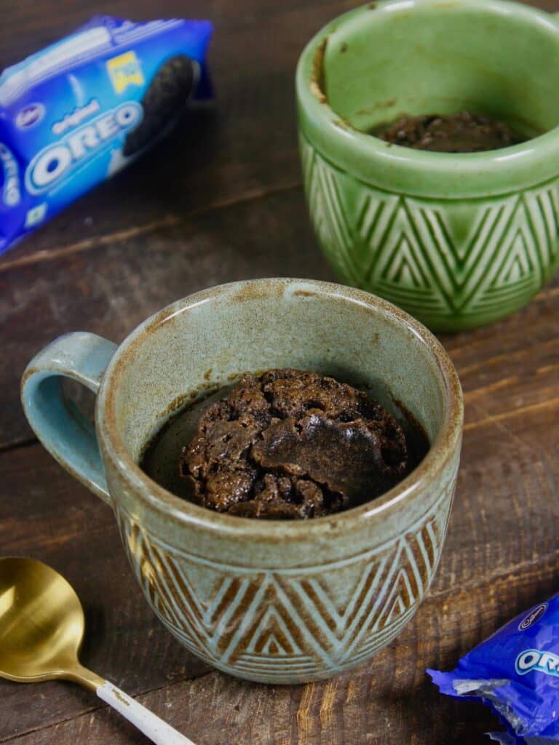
the mug rim at (280, 527) distance from viewpoint = 34.9cm
larger camera distance the spot at pixel (207, 367) or the spot at pixel (176, 143) = the spot at pixel (176, 143)
the mug handle at (63, 412) camera range = 43.1cm
real distance the mug rim at (280, 527) to the mug handle at (63, 412) = 10.7cm
greater camera distance (the spot at pixel (271, 478), the spot at pixel (520, 166)) = the spot at pixel (520, 166)
